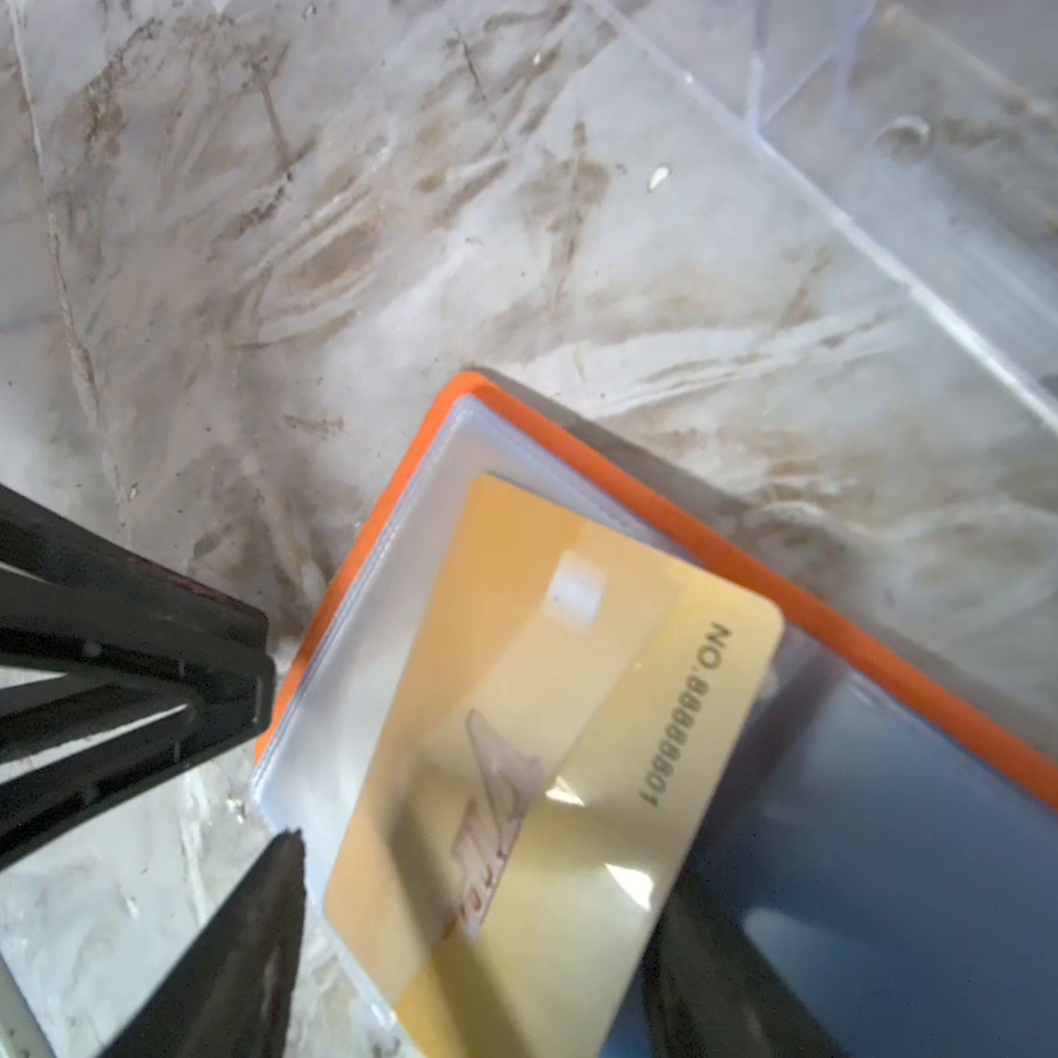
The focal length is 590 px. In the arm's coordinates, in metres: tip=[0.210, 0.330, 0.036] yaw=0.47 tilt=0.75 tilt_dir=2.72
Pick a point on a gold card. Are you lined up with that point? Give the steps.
Gold card: pixel (548, 698)
Spot straight below the gripper: (464, 863)
Gap right in the picture ≈ 0.015 m
Gap up in the picture ≈ 0.025 m
Picture right, in the arm's axes = (cos(yaw), sin(yaw)) = (cos(0.47), sin(0.47)) = (0.892, 0.453)
Picture up, in the arm's axes = (-sin(yaw), cos(yaw)) = (-0.453, 0.892)
Move = gap right · picture right + gap up · picture up = 0.015 · (0.892, 0.453) + 0.025 · (-0.453, 0.892) = (0.002, 0.029) m
New position = tip + move = (0.210, 0.330) + (0.002, 0.029) = (0.212, 0.359) m
Distance to move = √(0.002² + 0.029²) = 0.029 m
Lined up (within 0.02 m)? 0.029 ≥ 0.02, so no
